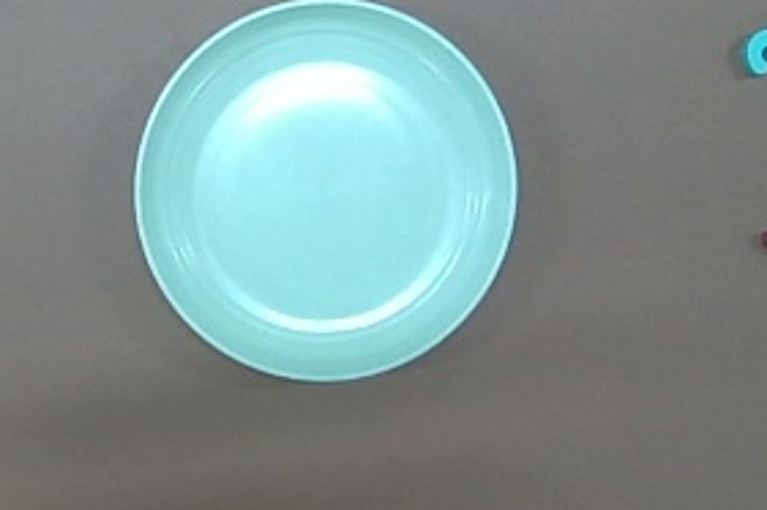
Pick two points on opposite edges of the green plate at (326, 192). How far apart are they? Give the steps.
Actual size: about 19.8 cm
Edge pixels: (135, 189), (517, 189)
Apparent size = 517 - 135 = 382 px
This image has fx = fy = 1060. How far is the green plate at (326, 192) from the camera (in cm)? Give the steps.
Distance from the camera = focal length * actual size / apparent size = 1060 * 19.8 / 382 = 54.9 cm
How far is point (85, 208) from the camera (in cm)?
57.3
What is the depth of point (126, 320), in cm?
58.2
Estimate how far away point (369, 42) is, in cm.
54.7
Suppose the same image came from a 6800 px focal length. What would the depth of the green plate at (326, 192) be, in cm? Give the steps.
Distance from the camera = focal length * actual size / apparent size = 6800 * 19.8 / 382 = 352.5 cm
